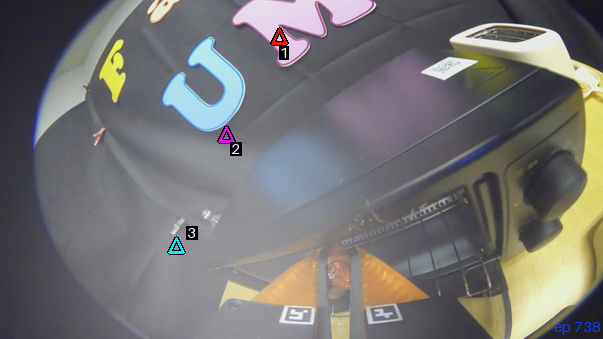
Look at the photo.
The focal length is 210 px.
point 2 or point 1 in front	point 1
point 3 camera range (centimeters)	90.8
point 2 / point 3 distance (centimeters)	75.6
